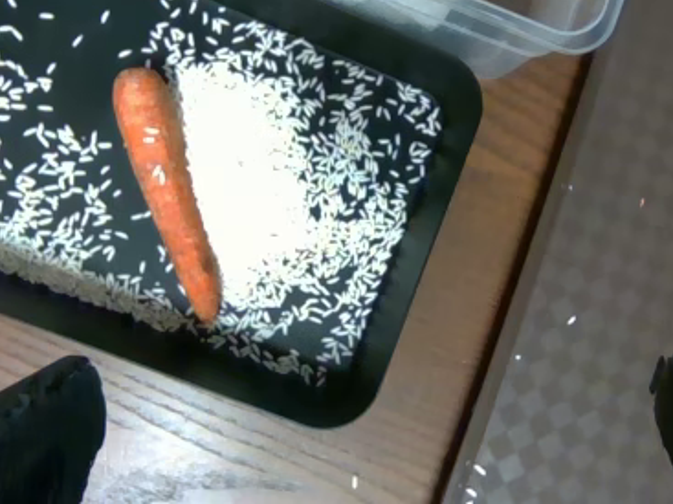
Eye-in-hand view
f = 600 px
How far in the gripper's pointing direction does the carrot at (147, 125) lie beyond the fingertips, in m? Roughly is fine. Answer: 0.19 m.
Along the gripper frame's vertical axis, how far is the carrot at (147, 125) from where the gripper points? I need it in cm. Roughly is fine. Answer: 3 cm down.
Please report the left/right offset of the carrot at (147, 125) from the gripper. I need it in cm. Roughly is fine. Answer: 11 cm to the left.
